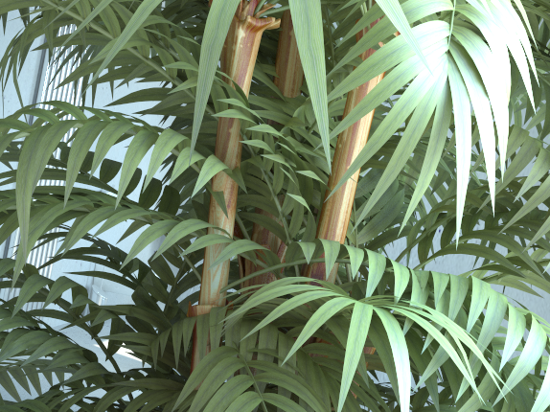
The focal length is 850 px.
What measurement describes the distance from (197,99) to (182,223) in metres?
0.44

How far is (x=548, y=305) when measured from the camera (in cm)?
174

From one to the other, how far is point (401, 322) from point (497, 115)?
255 millimetres

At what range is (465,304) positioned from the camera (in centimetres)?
68

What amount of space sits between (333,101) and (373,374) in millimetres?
330

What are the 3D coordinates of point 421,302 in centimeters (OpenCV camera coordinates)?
(10, 7, 59)

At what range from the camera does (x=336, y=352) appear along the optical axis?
665mm

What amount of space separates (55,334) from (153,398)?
5.0 inches

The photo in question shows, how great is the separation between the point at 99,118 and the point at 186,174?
243mm

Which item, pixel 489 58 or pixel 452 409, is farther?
pixel 452 409

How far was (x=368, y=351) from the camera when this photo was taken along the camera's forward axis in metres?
0.75

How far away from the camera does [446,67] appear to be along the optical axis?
420mm

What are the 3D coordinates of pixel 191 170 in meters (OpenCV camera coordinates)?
(-0.09, -0.04, 0.96)

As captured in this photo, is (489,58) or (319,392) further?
(319,392)

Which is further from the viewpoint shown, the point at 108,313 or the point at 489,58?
the point at 108,313

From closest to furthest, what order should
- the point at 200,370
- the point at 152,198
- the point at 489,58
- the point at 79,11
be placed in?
the point at 489,58, the point at 200,370, the point at 79,11, the point at 152,198

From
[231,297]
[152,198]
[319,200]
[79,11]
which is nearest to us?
[79,11]

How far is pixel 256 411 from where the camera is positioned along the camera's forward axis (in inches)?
25.1

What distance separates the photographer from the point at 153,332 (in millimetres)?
826

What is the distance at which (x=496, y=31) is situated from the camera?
434 mm

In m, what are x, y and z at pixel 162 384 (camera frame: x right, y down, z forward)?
(-0.10, 0.15, 0.74)

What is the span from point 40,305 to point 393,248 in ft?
2.61

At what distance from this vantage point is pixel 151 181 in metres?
0.82
